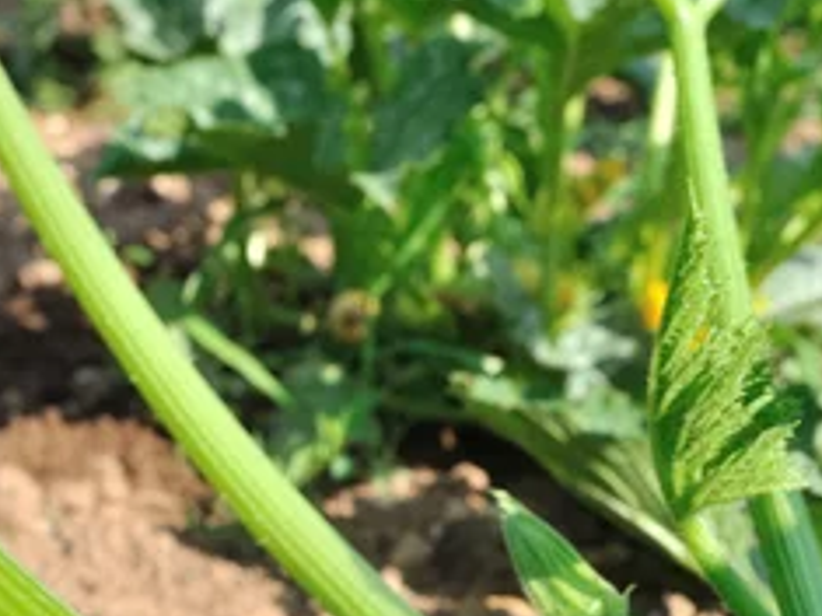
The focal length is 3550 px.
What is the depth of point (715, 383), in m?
0.695
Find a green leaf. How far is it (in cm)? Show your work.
Location: (711, 393)
Opposite edges: (694, 211), (725, 502)
Apparent size = √((725 - 694)² + (502 - 211)²) = 293 px
Real size ≈ 5.8 cm
Distance from the camera = focal length × real size / apparent size = 3550 × 5.8 / 293 = 70.3 cm
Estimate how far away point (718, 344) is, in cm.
69.2
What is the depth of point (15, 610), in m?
0.659
